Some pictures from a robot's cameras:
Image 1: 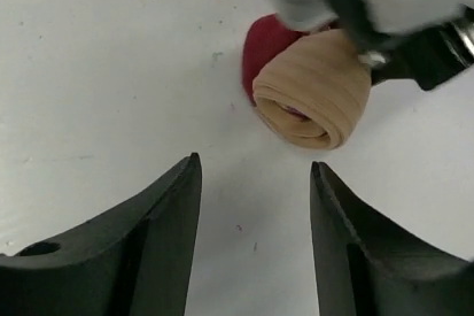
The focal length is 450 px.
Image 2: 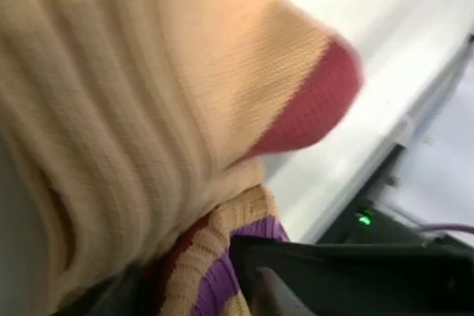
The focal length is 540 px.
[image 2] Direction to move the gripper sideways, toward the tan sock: left.
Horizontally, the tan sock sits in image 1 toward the right.
